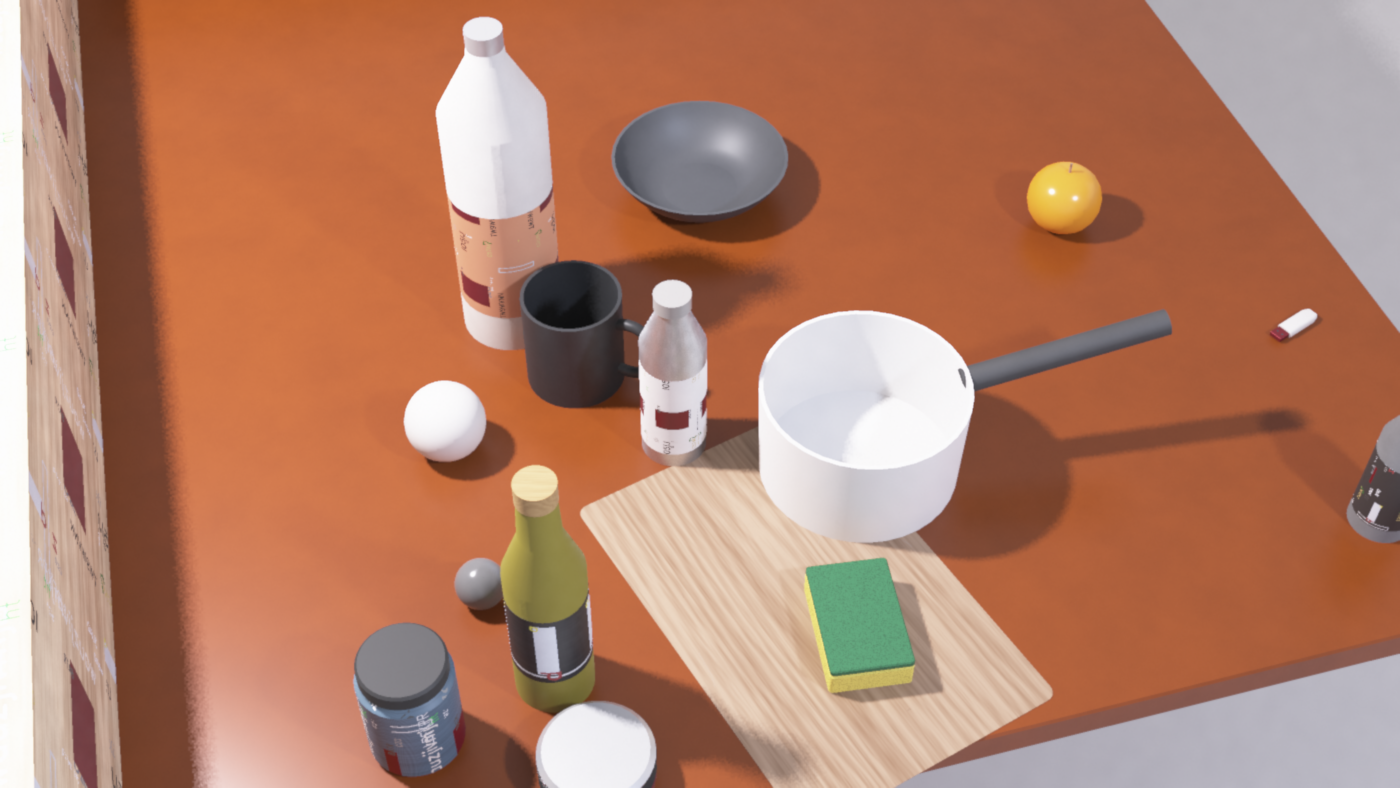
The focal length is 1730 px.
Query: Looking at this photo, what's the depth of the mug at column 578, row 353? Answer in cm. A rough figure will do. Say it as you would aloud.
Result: one hundred forty-three centimetres
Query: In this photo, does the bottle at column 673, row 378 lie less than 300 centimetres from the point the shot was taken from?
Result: yes
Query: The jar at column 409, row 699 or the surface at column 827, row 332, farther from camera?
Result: the surface at column 827, row 332
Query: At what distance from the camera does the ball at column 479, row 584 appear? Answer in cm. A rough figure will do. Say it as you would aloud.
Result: one hundred thirty-one centimetres
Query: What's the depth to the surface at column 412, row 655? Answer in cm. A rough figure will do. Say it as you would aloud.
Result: one hundred nineteen centimetres
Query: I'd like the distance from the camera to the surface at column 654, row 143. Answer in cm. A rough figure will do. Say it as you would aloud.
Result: one hundred sixty-nine centimetres
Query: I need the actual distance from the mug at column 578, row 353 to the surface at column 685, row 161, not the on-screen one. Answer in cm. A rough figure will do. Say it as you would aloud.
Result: thirty-four centimetres
